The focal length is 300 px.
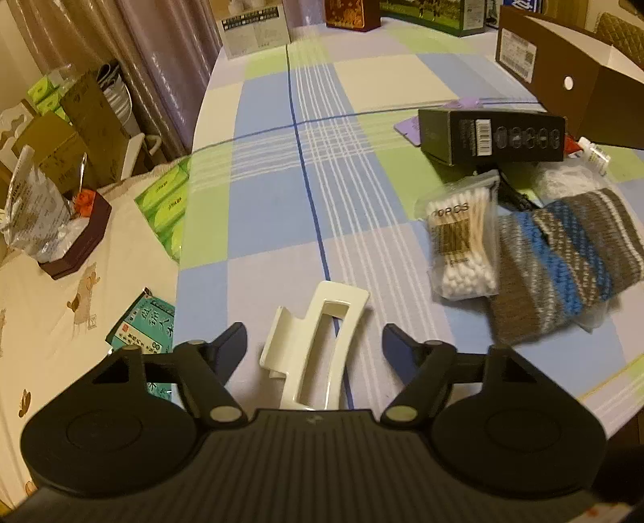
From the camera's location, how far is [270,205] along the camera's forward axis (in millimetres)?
263

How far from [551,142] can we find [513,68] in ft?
0.947

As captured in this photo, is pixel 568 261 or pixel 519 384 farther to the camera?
pixel 568 261

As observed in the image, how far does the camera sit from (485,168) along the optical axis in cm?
22.1

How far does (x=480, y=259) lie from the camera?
0.162 m

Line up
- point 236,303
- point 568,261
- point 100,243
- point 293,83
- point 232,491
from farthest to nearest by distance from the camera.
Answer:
point 100,243 → point 293,83 → point 236,303 → point 568,261 → point 232,491

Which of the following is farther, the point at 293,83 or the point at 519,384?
the point at 293,83

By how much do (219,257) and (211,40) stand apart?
142.3cm

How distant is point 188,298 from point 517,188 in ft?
1.012

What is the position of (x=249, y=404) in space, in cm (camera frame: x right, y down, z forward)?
(-4.1, 9.4, 17.0)

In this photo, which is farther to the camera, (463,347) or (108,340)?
(108,340)

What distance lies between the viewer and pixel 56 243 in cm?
63.0

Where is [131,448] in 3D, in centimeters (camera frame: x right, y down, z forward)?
(-3.7, 3.8, 4.2)

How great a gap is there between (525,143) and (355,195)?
16.0cm

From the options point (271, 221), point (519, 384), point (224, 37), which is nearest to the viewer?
point (519, 384)

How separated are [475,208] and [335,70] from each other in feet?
1.129

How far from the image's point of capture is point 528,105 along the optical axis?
12.20 inches

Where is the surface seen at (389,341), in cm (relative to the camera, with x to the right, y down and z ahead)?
(3.6, 4.1, 13.7)

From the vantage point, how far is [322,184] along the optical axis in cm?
26.8

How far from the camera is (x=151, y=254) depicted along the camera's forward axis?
0.614 metres

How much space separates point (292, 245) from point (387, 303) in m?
0.087

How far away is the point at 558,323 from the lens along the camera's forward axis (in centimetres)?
13.7

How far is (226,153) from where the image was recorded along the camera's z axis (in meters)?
0.320
